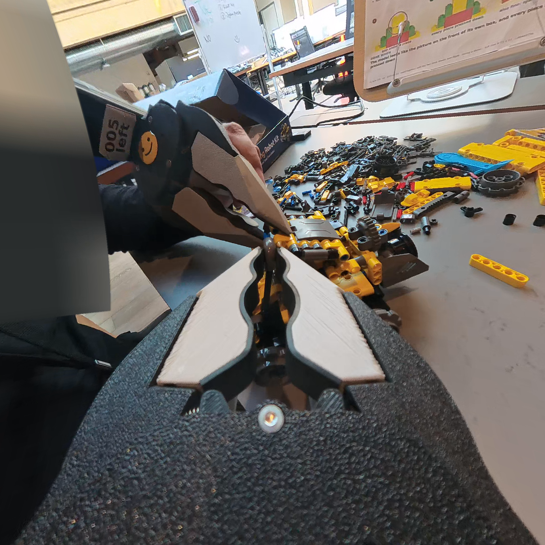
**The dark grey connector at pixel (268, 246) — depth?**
roughly 13.6 centimetres

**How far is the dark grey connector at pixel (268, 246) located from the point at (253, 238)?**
roughly 2.6 centimetres

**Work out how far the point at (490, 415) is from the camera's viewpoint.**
roughly 13.2 centimetres

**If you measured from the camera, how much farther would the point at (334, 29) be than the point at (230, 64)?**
roughly 72.3 centimetres

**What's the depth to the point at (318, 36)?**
roughly 364.0 centimetres

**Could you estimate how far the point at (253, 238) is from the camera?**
roughly 15.8 centimetres

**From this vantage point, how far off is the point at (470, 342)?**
roughly 16.1 centimetres

